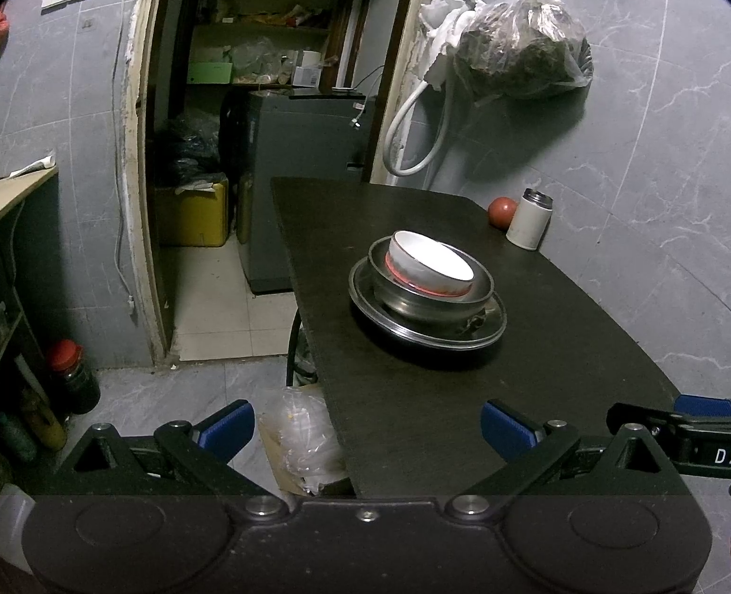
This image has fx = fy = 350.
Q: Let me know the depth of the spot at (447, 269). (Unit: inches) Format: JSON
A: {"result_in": 13.1}
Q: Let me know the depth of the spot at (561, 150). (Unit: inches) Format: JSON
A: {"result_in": 22.3}
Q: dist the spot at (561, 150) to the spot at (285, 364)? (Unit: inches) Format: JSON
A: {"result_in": 44.0}
